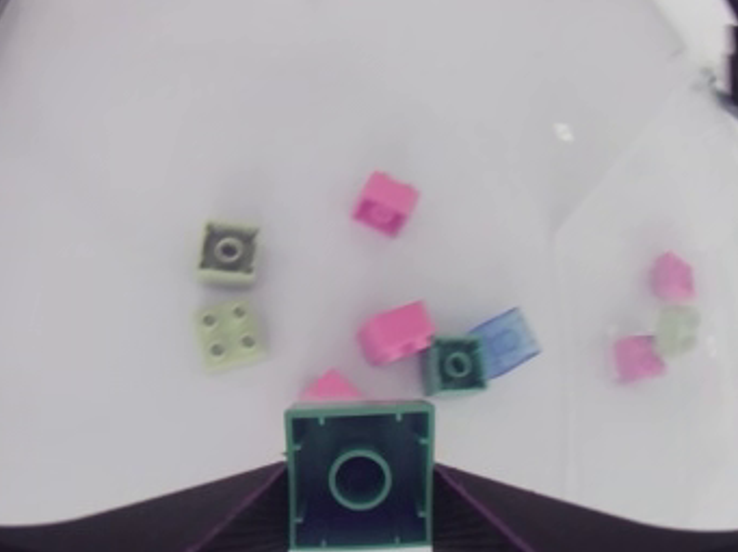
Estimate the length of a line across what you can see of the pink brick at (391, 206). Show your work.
Actual size ≈ 3.1 cm
Opposite edges: (362, 192), (410, 216)
Size in the image = √((410 − 362)² + (216 − 192)²) = 54 px
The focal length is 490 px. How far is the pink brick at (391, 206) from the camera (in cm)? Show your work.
Distance from the camera = focal length × actual size / size in the image = 490 × 3.1 / 54 = 28.1 cm
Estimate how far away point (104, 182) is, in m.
0.265
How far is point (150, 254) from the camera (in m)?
0.262
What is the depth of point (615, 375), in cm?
32.0
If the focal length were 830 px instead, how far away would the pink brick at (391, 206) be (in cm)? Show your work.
Distance from the camera = focal length × actual size / size in the image = 830 × 3.1 / 54 = 47.6 cm
